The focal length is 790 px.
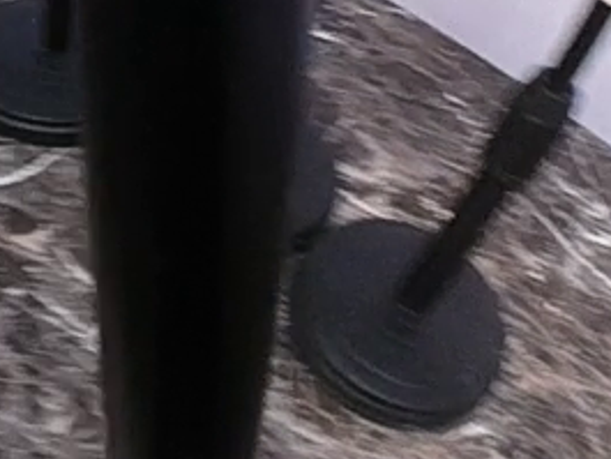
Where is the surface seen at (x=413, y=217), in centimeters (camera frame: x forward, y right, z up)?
(42.1, 5.8, 0.6)

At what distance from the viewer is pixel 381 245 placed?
37.6 centimetres

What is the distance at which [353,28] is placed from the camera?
52.4 cm

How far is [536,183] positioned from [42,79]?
0.969 ft

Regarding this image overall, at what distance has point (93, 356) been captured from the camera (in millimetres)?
308

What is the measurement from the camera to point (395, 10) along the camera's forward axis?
55.9 cm

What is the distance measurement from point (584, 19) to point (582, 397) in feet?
0.688

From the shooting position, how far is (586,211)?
18.82 inches

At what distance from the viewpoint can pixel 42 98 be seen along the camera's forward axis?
0.371m

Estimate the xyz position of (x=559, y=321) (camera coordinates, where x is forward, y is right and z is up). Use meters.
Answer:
(0.407, 0.136, -0.048)

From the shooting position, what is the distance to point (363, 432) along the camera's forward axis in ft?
1.065

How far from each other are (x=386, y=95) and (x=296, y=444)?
0.247 m

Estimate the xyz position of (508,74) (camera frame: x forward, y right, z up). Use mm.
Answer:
(551, 147, 110)

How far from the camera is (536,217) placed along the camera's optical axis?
1.494ft

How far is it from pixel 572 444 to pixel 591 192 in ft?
0.630

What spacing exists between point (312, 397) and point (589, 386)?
15.4 cm

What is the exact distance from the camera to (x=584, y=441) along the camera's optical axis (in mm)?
360
